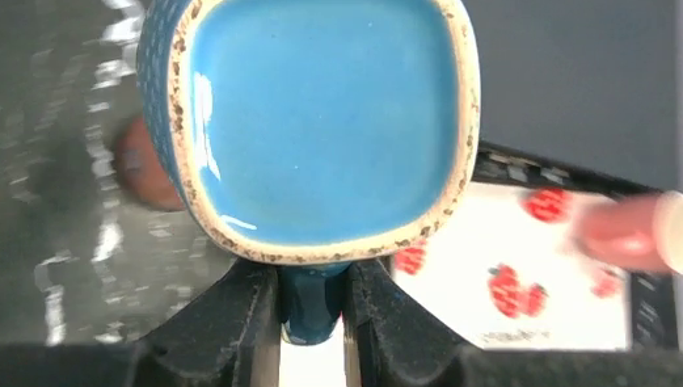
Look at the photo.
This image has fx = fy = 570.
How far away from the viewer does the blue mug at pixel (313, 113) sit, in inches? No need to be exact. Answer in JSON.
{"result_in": 4}
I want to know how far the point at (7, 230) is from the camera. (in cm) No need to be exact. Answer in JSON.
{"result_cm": 37}
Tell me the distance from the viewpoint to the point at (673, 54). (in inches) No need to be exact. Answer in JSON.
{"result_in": 29}
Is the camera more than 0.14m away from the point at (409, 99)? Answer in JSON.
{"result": false}
